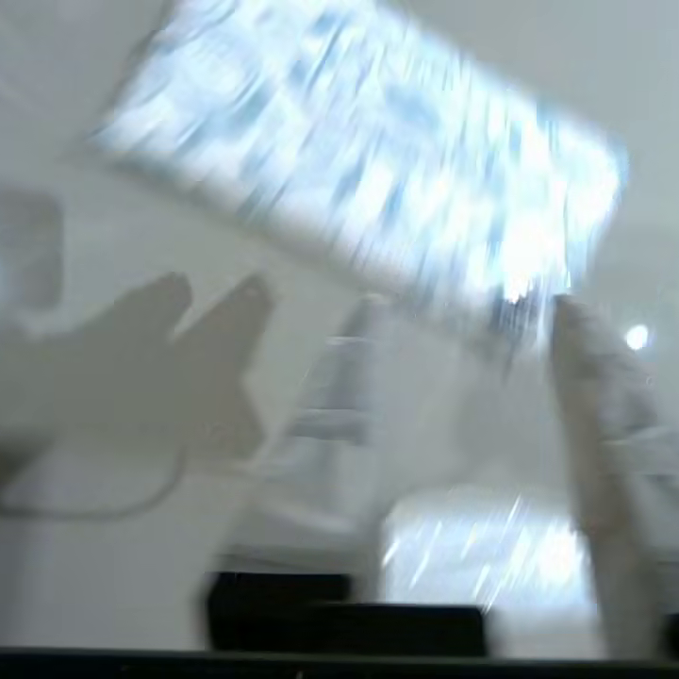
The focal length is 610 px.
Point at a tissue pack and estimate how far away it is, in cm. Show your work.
Position in the image: (370, 160)
Edges: (154, 35), (595, 249)
Span in the image = sqrt((595 - 154)**2 + (249 - 35)**2) = 490 px
True span ~ 29.7 cm
Distance = focal length * true span / span in the image = 610 * 29.7 / 490 = 37.0 cm
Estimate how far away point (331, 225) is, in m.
0.367
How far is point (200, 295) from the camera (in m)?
0.354
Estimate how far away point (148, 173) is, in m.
0.340
